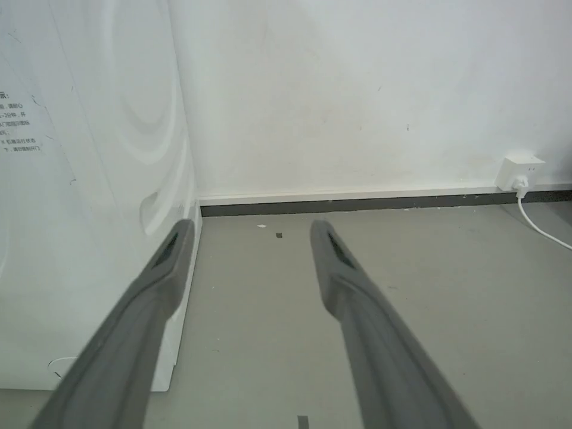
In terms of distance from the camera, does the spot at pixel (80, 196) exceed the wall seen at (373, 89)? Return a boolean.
False
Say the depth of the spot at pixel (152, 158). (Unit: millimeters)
I'd say 432 mm.
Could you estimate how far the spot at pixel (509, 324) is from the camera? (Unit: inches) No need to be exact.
It's roughly 25 in from the lens.
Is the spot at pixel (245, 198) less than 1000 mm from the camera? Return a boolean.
True
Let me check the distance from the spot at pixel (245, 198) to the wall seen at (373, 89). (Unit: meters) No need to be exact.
roughly 0.43 m
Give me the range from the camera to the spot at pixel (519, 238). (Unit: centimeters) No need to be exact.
85 cm from the camera.
